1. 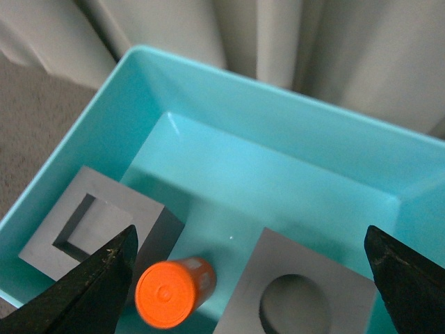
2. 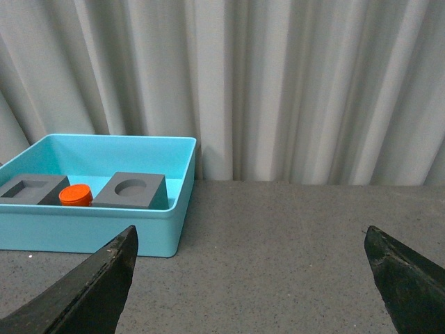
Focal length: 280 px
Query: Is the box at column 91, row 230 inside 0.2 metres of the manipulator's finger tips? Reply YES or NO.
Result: NO.
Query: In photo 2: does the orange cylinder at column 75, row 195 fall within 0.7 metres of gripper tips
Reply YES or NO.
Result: YES.
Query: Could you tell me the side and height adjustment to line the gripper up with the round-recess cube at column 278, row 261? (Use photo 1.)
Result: Right by 0.033 metres, down by 0.092 metres.
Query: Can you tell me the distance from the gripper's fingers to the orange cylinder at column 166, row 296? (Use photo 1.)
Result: 0.130 metres.
